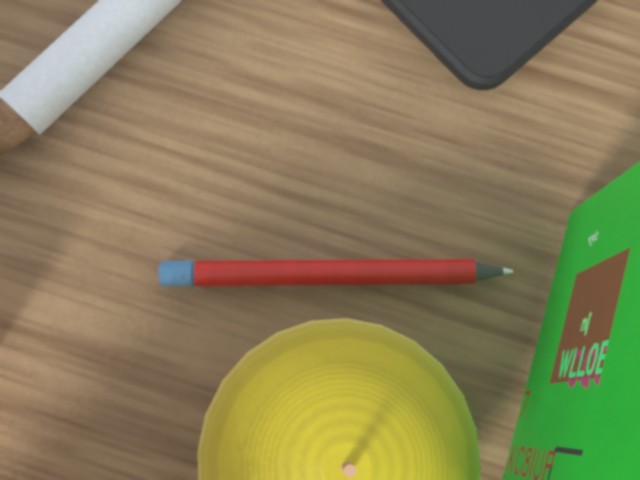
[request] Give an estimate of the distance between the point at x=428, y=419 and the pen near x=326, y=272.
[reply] ~0.070 meters
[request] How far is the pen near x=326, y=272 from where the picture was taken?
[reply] ~0.231 meters
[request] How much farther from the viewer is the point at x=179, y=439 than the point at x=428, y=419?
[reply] ~0.055 meters
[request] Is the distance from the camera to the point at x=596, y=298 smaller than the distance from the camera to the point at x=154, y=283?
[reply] yes
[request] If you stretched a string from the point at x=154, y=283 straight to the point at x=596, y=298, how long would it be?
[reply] ~0.127 meters
